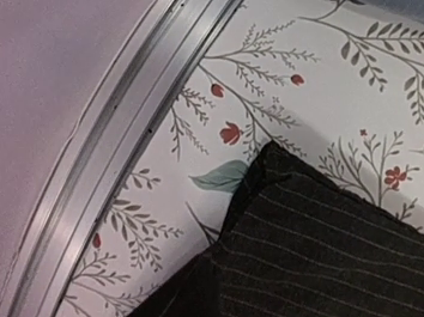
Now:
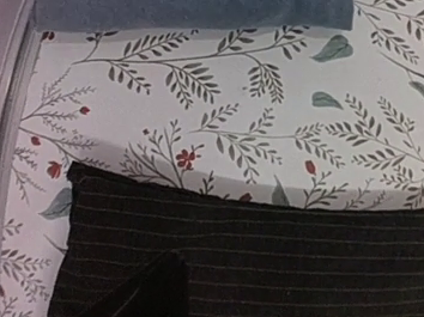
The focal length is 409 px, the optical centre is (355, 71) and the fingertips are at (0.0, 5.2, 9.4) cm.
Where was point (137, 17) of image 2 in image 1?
[422, 10]
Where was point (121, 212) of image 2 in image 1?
[311, 218]
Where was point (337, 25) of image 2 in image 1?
out of view
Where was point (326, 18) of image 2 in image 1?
out of view
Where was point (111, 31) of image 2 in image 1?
[359, 0]
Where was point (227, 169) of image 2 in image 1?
out of view
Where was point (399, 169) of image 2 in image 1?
out of view
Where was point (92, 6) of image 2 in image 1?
out of view
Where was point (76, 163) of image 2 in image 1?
[271, 143]
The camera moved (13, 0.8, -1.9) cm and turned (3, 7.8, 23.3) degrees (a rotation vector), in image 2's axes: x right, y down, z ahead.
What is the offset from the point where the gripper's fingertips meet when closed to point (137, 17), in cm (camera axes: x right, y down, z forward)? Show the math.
Same point in image 1: (422, 10)
Lens distortion: too large to triangulate
Depth ~ 23.1 cm
Right of the camera ~ -13.8 cm
Down from the camera ~ -3.4 cm
From the fingertips = (right, down, depth) - fingertips = (-13.8, -3.4, 23.1) - (0.0, 5.2, 9.4) = (-13.8, -8.6, 13.7) cm
Between the fingers? no
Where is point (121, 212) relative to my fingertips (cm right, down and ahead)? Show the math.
Same point in image 1: (311, 218)
Lens distortion: too large to triangulate
Depth ~ 21.4 cm
Right of the camera ~ -14.5 cm
Down from the camera ~ 8.7 cm
From the fingertips = (right, down, depth) - fingertips = (-14.5, 8.7, 21.4) - (0.0, 5.2, 9.4) = (-14.5, 3.5, 12.0) cm
Between the fingers? no
